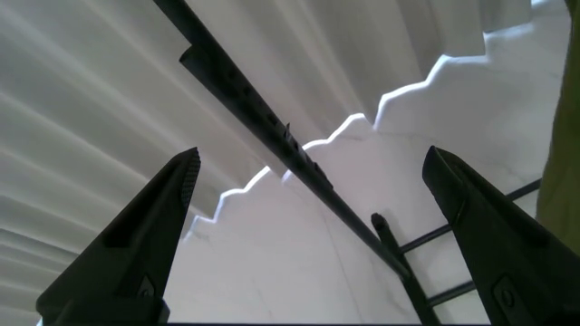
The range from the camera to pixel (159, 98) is 38.0 in.
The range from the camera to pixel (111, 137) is 39.7 in.
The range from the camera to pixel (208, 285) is 43.6 in.
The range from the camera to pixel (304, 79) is 40.6 in.
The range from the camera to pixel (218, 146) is 45.1 in.
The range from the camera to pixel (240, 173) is 50.0 in.
